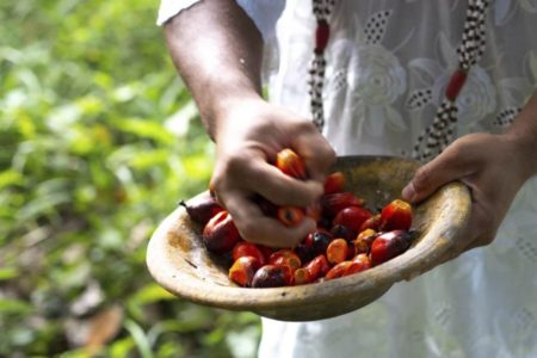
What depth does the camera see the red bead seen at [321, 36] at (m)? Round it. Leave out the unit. 1.4
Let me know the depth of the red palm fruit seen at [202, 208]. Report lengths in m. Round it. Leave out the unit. 1.3
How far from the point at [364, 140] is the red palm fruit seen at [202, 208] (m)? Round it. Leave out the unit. 0.2
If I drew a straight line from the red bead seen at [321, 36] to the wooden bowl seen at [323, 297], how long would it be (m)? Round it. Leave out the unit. 0.4
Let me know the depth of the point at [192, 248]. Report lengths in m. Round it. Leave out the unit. 1.3
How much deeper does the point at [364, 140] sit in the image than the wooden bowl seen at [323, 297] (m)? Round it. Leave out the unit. 0.3
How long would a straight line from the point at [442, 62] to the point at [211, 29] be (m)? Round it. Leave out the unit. 0.2
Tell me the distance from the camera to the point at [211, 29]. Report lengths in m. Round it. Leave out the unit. 1.4
